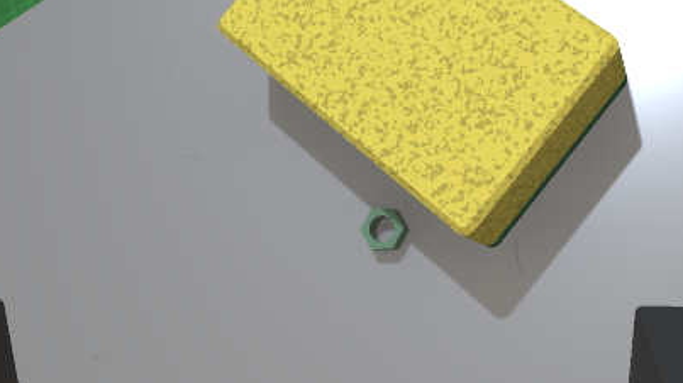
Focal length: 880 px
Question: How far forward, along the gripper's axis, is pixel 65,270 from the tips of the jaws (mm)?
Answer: Roughly 180 mm

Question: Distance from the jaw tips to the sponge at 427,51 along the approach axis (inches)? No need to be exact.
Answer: Roughly 6 in

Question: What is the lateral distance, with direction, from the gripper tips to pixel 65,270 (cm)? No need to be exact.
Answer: Left: 12 cm

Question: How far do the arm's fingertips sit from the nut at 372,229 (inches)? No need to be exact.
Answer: Roughly 7 in

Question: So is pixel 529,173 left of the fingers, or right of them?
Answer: Right

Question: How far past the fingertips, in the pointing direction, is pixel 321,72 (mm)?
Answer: Roughly 157 mm

